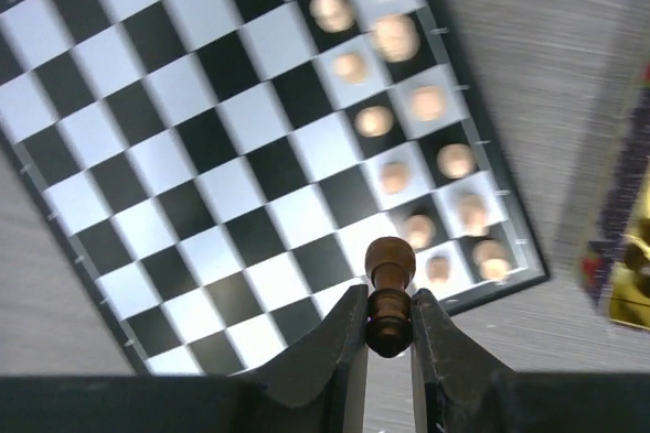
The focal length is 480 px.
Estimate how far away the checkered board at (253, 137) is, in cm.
29.6
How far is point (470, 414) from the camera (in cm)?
4.4
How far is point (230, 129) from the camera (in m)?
0.277
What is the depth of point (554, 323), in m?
0.311
